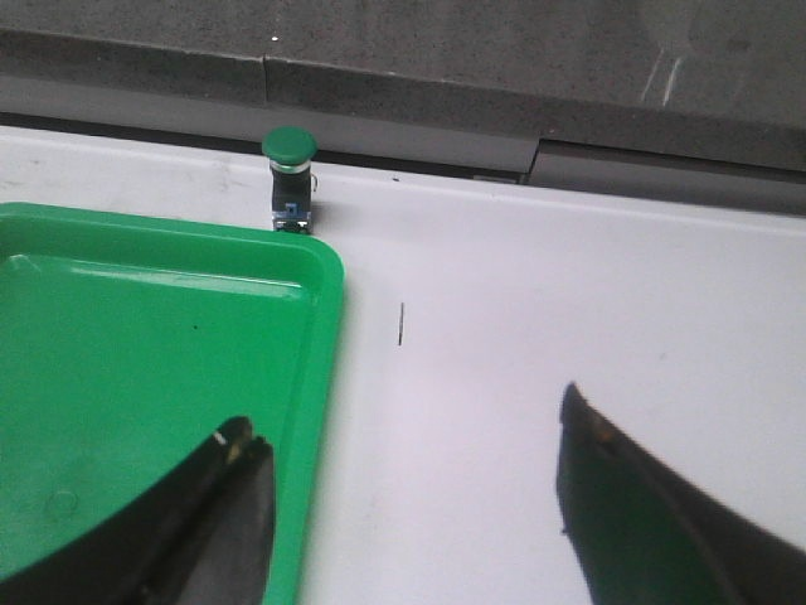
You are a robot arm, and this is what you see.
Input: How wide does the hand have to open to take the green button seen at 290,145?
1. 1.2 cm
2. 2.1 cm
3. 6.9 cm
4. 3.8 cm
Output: 4
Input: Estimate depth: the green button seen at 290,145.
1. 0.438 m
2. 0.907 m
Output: 1
